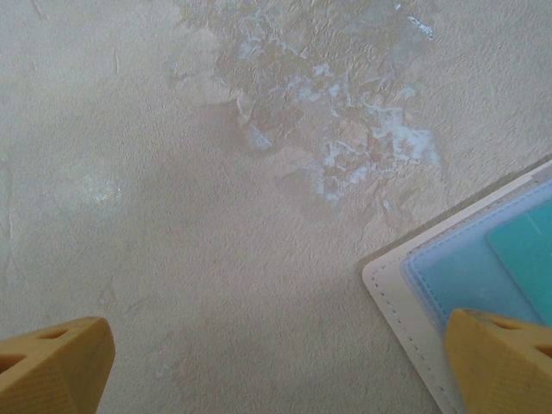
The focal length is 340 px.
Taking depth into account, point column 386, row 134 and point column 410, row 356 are 3 inches apart.
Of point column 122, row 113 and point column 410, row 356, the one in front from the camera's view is point column 410, row 356.
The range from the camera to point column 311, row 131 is 5 inches.
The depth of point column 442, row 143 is 4 inches.
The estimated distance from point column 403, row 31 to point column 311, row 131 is 2 inches.
